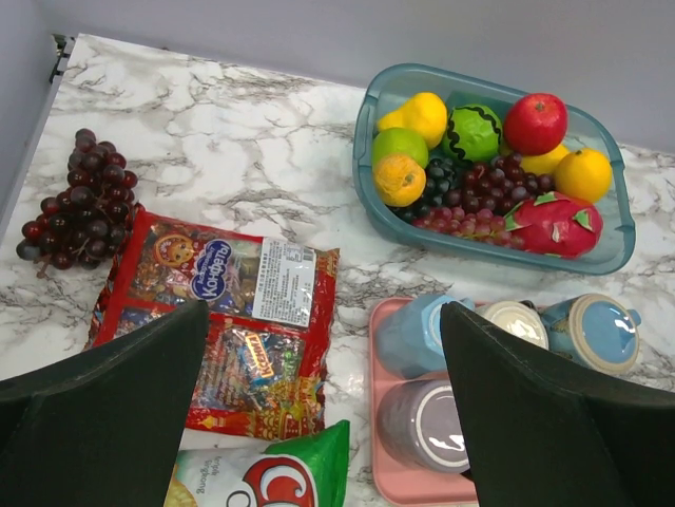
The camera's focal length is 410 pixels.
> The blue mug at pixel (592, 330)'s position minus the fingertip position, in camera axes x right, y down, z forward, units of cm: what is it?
26.2, 5.4, 26.7
